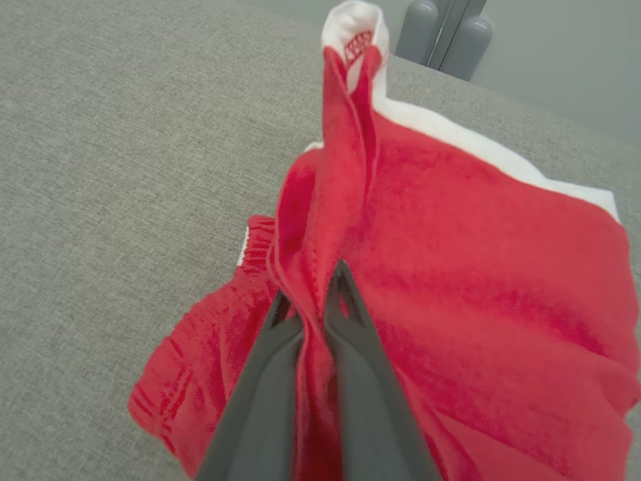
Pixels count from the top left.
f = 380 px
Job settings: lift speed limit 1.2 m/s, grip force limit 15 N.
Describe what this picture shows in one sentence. A red garment with white trim is bunched up in a gripper's dark fingers over a speckled grey surface, with two rounded grey objects near the top edge.
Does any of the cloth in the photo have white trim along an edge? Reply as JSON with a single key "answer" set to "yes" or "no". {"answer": "yes"}
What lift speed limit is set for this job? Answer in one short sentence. The lift speed limit is 1.2 m/s.
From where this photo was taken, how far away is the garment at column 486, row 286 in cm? 14.7 cm
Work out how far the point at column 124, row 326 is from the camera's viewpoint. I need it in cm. 15.4 cm
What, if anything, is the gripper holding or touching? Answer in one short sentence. The gripper is pinching a fold of red cloth between its dark fingers.
